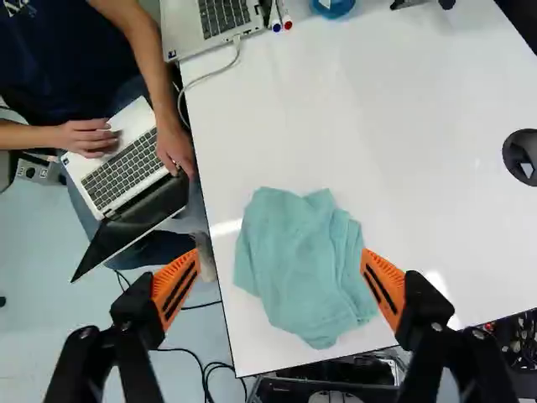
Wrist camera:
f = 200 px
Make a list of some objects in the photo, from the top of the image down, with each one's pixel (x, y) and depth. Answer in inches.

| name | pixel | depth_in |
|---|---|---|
| whiteboard marker | [275, 21] | 14.9 |
| silver laptop | [190, 28] | 16.4 |
| silver laptop | [106, 184] | 22.2 |
| teal cloth | [301, 256] | 9.9 |

